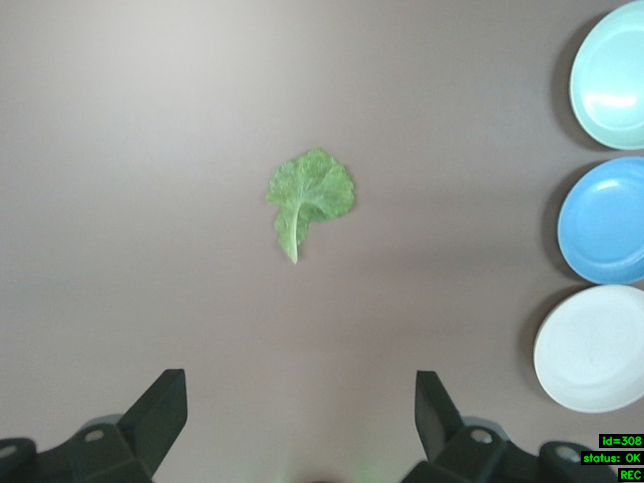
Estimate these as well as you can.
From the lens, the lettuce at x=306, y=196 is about 58.9 cm away.
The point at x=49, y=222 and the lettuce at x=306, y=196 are 40.8 cm apart.
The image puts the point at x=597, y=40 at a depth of 55.0 cm.
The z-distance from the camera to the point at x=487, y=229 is 61.8 cm.
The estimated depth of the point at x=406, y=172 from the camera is 59.8 cm.
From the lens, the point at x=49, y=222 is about 60.9 cm away.
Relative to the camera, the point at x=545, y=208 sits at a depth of 61.2 cm.
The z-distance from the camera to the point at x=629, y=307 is 62.9 cm.
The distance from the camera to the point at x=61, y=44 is 55.5 cm.
